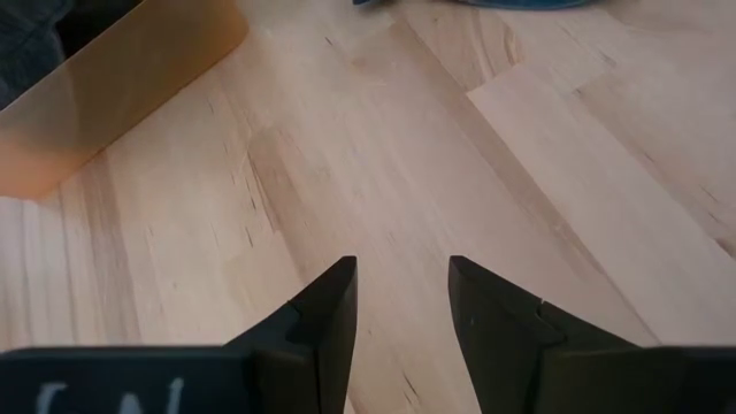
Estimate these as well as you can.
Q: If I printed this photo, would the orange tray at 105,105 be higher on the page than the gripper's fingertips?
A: Yes
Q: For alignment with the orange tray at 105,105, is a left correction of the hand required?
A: Yes
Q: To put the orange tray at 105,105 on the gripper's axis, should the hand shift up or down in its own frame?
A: Up
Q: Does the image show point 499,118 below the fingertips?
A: No
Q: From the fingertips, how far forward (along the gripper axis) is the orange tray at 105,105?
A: 0.185 meters
